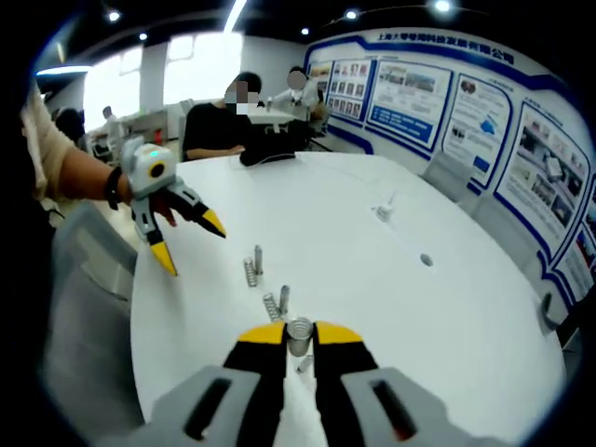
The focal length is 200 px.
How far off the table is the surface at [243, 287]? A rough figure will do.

roughly 0 cm

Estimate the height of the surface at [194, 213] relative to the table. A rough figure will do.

roughly 10 cm

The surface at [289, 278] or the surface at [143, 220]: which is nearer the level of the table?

the surface at [289, 278]

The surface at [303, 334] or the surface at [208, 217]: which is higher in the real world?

the surface at [303, 334]

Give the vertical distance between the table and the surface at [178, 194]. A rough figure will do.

roughly 12 cm

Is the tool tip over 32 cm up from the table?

no

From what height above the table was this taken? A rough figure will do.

roughly 26 cm

